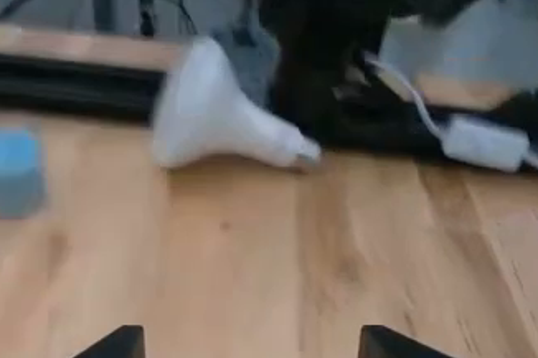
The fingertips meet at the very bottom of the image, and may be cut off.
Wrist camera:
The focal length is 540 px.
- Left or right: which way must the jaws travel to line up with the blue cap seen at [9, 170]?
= left
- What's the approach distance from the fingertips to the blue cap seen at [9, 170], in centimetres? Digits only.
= 23.4
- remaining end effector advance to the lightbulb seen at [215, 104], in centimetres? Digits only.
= 28.5
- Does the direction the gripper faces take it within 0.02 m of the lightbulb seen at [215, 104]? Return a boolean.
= False
